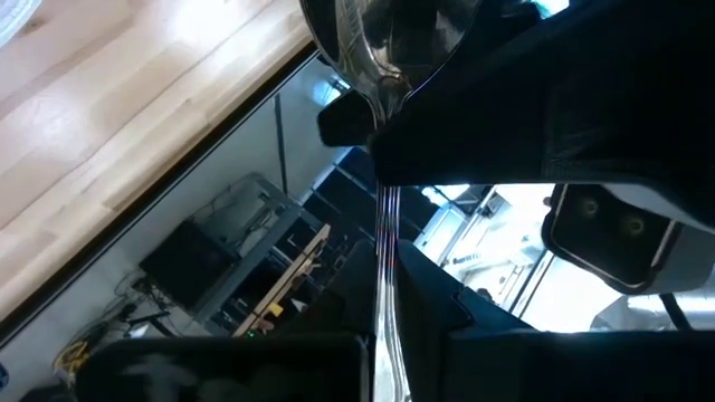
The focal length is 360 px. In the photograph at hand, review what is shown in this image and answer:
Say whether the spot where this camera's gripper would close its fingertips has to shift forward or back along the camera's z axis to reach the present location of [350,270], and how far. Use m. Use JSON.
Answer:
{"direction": "back", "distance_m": 0.023}

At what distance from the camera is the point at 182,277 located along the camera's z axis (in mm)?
2706

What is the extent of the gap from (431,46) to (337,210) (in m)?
4.305

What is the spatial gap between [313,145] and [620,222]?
4037 millimetres

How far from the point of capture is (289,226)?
134.67 inches

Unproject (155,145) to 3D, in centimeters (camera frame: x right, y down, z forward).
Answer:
(-25.3, -6.7, 45.8)

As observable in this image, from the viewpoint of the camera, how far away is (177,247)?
2.741 meters

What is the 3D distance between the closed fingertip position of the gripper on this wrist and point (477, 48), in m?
0.073

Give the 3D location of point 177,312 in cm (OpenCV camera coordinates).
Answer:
(-137.1, 87.1, 277.5)

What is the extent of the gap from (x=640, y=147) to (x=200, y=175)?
261.3 cm

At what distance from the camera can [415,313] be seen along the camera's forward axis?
80mm

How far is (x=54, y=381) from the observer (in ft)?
8.670

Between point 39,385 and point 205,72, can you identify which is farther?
point 39,385

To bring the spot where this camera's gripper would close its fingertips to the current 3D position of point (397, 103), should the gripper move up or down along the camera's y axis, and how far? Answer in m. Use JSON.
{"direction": "up", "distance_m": 0.043}

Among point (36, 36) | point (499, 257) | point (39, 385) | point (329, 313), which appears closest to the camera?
point (329, 313)

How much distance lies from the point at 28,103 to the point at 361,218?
4149mm

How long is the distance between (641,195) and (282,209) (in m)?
3.474

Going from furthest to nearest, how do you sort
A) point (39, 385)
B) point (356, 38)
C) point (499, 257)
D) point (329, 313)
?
point (499, 257)
point (39, 385)
point (356, 38)
point (329, 313)

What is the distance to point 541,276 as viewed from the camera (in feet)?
11.034

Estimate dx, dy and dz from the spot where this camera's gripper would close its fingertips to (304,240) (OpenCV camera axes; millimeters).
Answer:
(-499, 381, 3360)

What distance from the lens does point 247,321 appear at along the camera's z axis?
2.935 m

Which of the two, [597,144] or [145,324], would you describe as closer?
[597,144]

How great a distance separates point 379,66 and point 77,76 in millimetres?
338

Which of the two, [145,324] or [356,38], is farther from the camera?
[145,324]

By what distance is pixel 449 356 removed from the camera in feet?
0.200

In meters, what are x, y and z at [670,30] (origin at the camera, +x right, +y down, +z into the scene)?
(0.057, -0.030, 0.065)

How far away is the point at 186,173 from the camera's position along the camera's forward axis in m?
0.528
